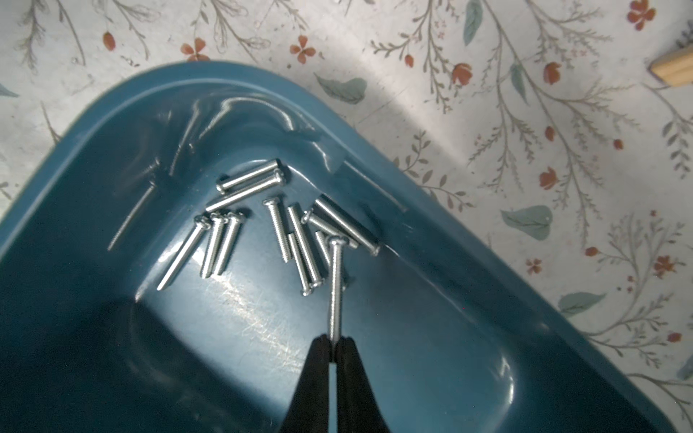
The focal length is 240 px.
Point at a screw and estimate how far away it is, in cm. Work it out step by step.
Location: (273, 202)
Edges: (269, 198), (291, 258)
Size in pixels = √((291 - 269)² + (258 - 198)²) = 64 px
Physical size ≈ 3.3 cm
Distance from the camera = focal length · physical size / size in pixels = 240 · 3.3 / 64 = 12.4 cm
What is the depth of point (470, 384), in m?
0.149
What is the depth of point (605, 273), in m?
0.154
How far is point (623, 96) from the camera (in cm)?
14.4
